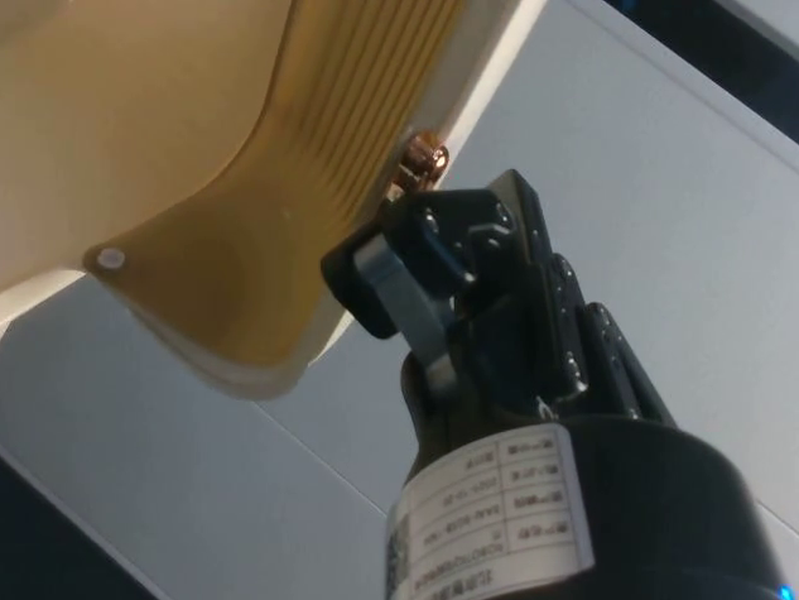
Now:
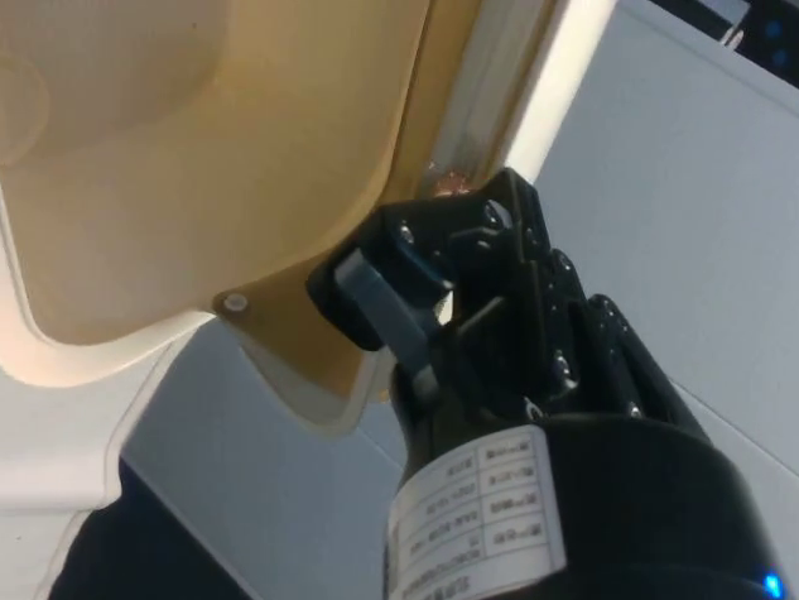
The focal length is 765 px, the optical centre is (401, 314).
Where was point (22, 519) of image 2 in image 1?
out of view
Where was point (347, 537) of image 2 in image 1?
[207, 480]
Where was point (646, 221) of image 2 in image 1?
[507, 162]
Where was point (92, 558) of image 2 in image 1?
out of view
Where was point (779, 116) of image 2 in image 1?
[632, 63]
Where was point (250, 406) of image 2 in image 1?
[95, 349]
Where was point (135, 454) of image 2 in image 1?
out of view
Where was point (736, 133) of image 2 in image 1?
[593, 77]
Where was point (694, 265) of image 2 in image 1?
[551, 207]
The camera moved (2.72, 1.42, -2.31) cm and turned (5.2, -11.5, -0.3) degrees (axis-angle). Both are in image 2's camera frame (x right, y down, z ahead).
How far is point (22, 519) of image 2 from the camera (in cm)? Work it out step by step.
Same point in image 1: out of view, so can't triangulate
Depth by eye: about 69.5 cm
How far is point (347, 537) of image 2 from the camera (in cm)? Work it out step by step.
Same point in image 1: (207, 480)
Lens distortion: small
Without the rotation = (207, 480) rotated by (-5.2, 11.5, 0.3) degrees = (361, 548)
Disparity in x = 361 - 347 = 14 px
Pixels from centre = 361 - 401 = -40 px
Depth = (focal length * move right - pixels from centre * move ahead) / disparity = (765 * 2.72 - (-40) * (-2.31)) / 14 = (2080.8 - 92.4) / 14 = 1988.4 / 14 = 142.0 cm
